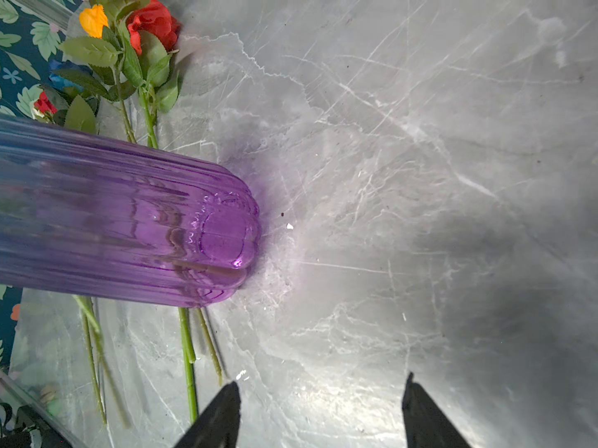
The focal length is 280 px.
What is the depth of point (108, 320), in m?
0.338
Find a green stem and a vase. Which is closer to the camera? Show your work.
Green stem: at (202, 318), depth ≈ 24.3 cm
Vase: at (37, 205), depth ≈ 13.8 cm
Comparison: 13.8 < 24.3
Closer to the camera: vase
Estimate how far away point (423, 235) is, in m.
0.156
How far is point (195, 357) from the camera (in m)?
0.242
